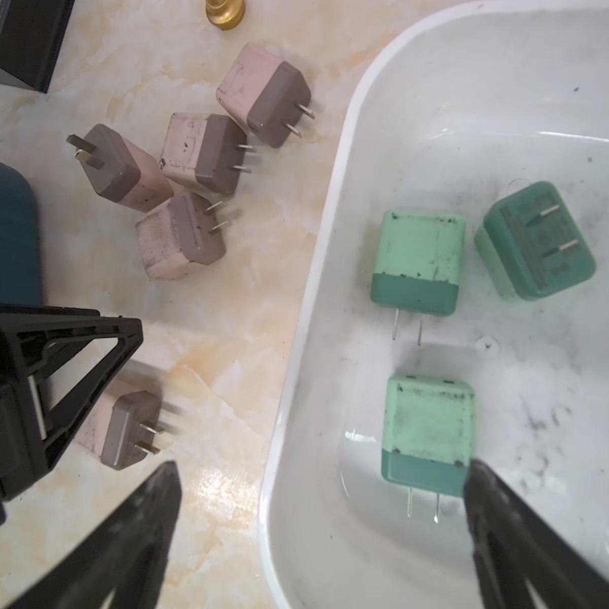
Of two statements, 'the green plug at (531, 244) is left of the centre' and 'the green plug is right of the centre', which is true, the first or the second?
the second
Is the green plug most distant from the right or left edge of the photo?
left
